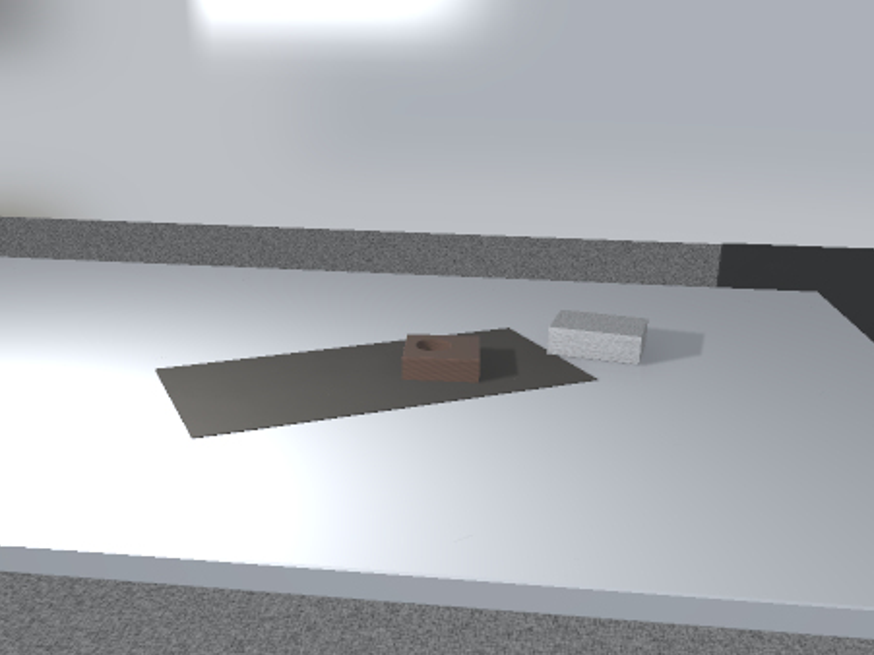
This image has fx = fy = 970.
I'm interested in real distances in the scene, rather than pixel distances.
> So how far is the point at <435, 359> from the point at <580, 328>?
213 millimeters
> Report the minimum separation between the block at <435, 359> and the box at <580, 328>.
91 millimeters
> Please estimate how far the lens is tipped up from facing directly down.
73 deg
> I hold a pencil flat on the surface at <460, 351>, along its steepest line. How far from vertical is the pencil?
88 deg
